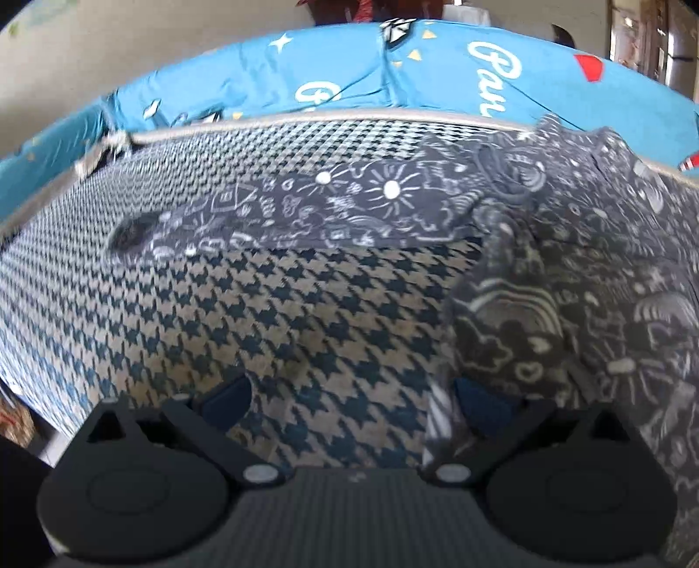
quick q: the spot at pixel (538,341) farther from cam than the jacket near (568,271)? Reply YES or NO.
NO
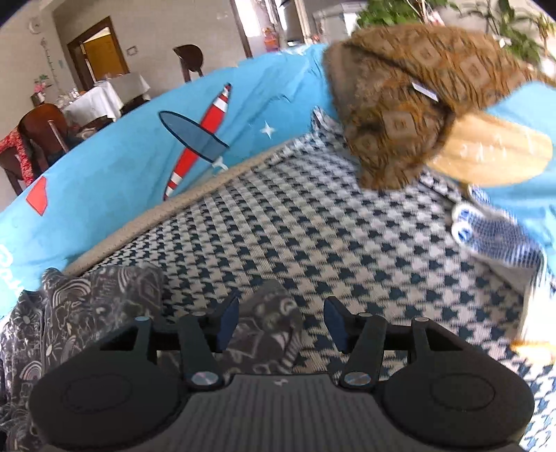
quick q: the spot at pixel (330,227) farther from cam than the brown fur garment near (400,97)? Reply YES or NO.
YES
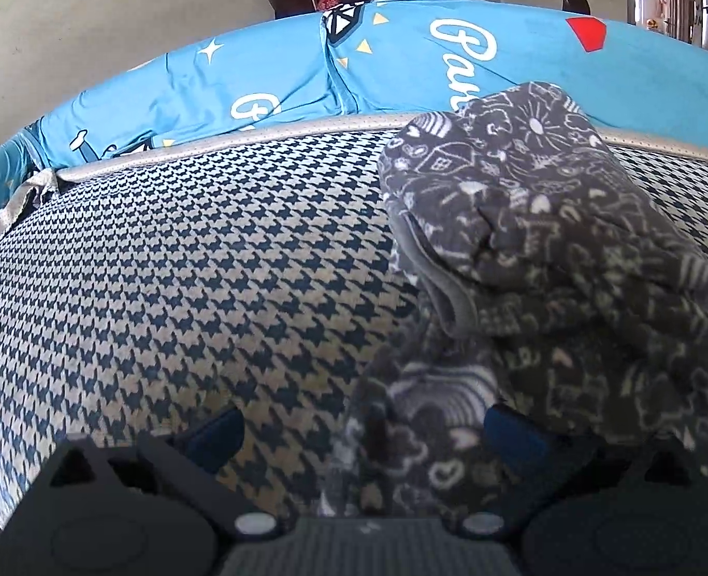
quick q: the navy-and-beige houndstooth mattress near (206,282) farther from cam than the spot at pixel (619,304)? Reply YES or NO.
YES
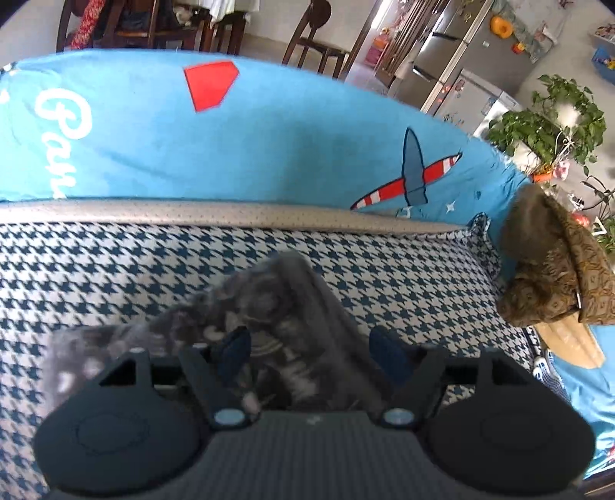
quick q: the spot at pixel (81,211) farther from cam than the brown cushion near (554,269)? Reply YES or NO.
NO
